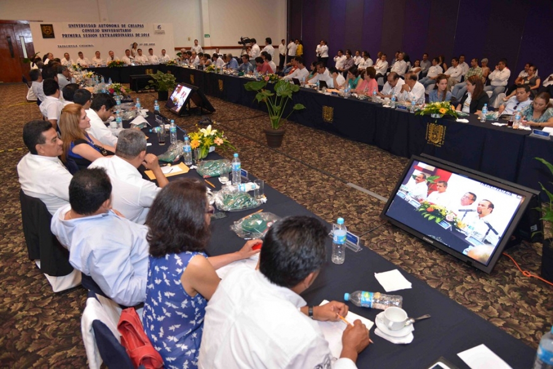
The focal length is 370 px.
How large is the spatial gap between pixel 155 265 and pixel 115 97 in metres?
5.68

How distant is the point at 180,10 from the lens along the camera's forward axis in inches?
627

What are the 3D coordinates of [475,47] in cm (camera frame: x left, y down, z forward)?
(-574, -395, 1053)

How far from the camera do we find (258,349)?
1.08 m

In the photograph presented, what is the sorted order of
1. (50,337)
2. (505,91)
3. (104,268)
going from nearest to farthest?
(104,268), (50,337), (505,91)

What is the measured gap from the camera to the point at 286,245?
121 centimetres

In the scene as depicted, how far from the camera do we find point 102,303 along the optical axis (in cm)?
158

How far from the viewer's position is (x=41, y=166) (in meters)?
2.53

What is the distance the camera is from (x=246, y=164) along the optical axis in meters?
5.26

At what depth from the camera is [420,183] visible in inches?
116

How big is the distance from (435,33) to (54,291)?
39.9ft

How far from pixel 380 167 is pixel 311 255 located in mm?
4181

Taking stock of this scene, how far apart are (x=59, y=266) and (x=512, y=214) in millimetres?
3126

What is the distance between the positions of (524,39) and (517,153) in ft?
24.0

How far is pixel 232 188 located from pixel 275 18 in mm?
17209

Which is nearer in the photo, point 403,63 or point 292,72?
point 292,72

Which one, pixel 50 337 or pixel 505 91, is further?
pixel 505 91

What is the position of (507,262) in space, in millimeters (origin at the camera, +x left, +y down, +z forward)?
(-1909, 646, 3025)

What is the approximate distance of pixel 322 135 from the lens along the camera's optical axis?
673cm

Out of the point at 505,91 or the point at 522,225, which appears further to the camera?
the point at 505,91

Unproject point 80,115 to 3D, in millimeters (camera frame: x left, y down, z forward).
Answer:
(1775, -622, 3305)

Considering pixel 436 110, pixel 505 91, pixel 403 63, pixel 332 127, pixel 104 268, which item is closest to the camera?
pixel 104 268

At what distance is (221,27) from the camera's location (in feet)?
54.7
